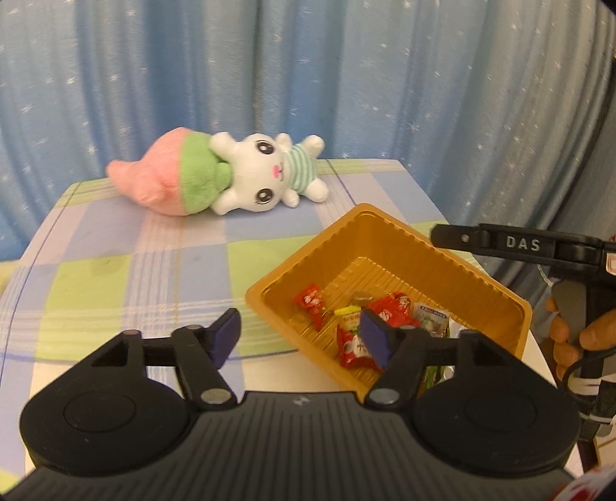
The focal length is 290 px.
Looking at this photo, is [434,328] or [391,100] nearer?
[434,328]

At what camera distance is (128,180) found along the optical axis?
1.331 feet

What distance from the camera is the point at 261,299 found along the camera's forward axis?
0.27 meters

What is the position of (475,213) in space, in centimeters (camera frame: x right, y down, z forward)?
(74.8, -13.4, 107.1)

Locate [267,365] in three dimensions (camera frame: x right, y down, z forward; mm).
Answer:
(-36, 128, 286)

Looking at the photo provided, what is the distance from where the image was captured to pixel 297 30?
487 mm

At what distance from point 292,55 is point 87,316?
60.6cm

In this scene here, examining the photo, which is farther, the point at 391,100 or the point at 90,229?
the point at 391,100

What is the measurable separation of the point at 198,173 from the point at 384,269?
0.29m

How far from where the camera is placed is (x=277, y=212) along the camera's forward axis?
46.9 centimetres

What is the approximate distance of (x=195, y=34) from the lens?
46.5 cm

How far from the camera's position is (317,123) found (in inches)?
25.94

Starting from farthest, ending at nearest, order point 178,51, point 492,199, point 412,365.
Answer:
point 492,199 > point 178,51 > point 412,365

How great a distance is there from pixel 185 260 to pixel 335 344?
23.3cm

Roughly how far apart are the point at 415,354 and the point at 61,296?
45.5 centimetres

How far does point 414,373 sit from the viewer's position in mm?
69

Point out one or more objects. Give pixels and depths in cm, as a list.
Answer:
- blue-green checked cloth [116,262]: 36.7 cm

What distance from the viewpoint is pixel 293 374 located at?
0.28m
